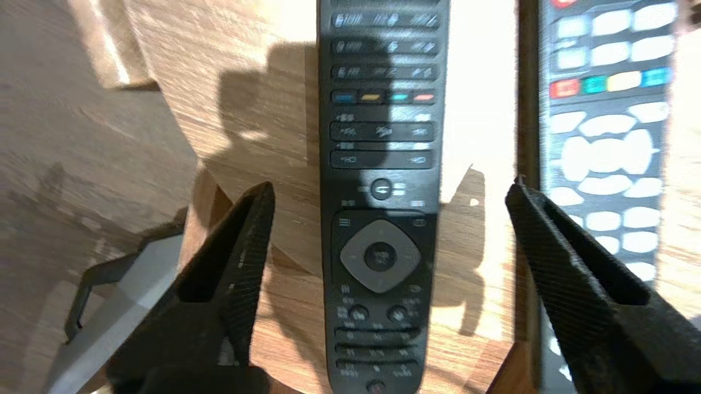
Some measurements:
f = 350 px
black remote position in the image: (380, 218)
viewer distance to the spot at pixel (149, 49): 6.1 in.
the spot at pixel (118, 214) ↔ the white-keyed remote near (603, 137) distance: 38.6 in.
